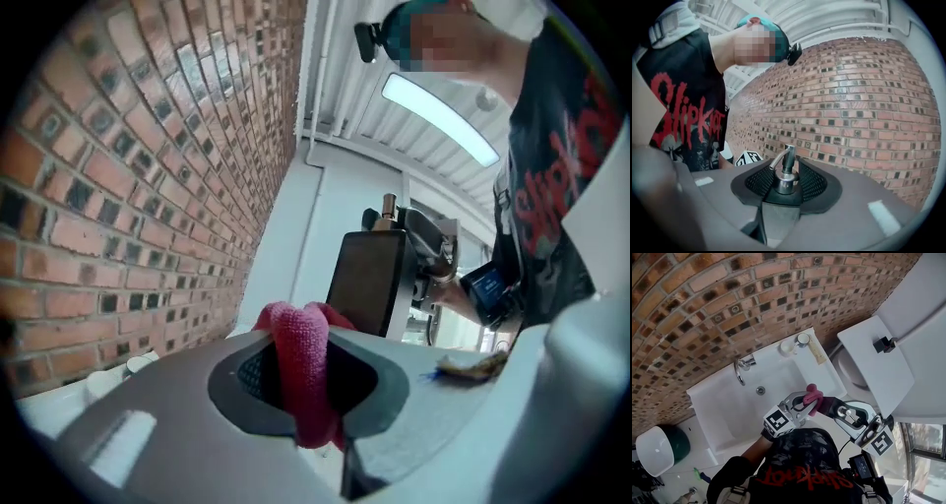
<question>Give me the depth of the pink cloth near (300, 369). Report lengths in centimetres.</question>
<answer>Roughly 6.8 centimeters from the viewpoint.</answer>
<question>Which is nearer to the camera, would you say: the spot at (324, 180) or the spot at (254, 264)?</question>
<answer>The spot at (254, 264) sits closer.</answer>
<question>Depth comparison between the spot at (400, 227) and the spot at (232, 293): which is farther?</question>
<answer>It's the spot at (232, 293).</answer>
<question>What's the front-to-back distance from the spot at (202, 321) to the spot at (286, 179), relative to the camera, in centimetres?</question>
<answer>It's 82.7 centimeters farther away.</answer>
